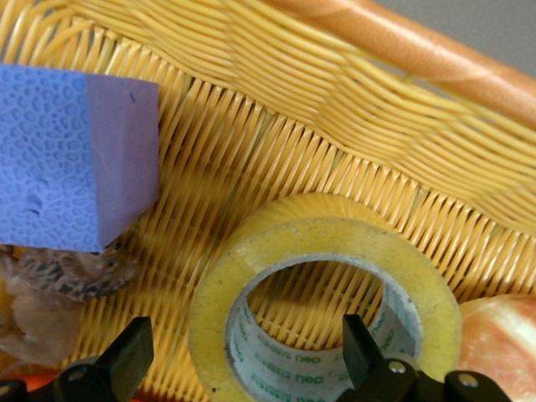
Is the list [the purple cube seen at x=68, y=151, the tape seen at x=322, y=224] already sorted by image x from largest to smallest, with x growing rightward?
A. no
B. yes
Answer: A
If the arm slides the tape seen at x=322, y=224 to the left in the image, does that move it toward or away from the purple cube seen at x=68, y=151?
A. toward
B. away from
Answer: A
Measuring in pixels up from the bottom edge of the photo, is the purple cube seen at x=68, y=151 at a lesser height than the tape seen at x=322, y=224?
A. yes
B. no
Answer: B
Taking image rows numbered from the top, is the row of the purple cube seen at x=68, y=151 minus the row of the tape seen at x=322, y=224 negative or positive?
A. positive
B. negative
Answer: B
